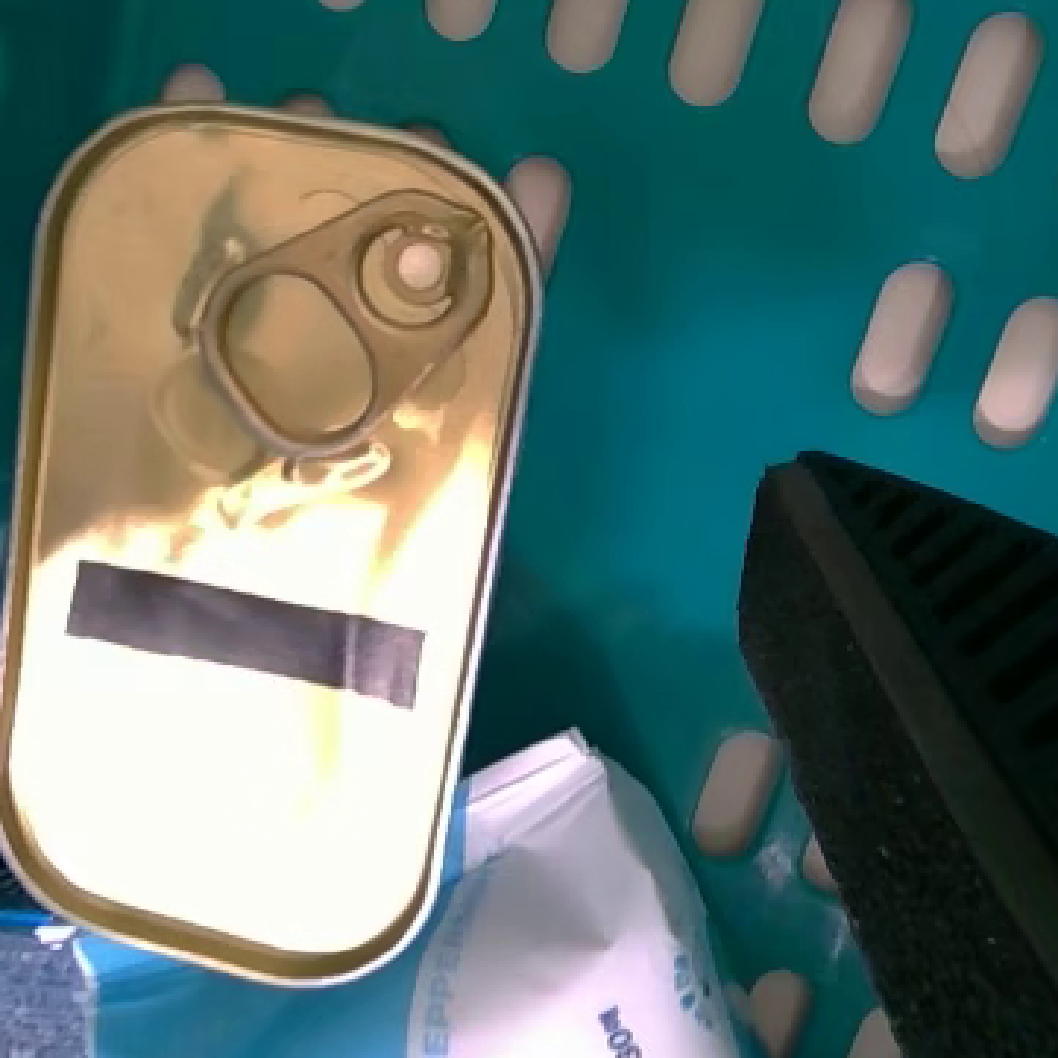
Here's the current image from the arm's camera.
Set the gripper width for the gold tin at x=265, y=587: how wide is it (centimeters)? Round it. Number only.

6

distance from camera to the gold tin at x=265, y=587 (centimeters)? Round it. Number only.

13

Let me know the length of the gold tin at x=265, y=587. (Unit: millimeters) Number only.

102

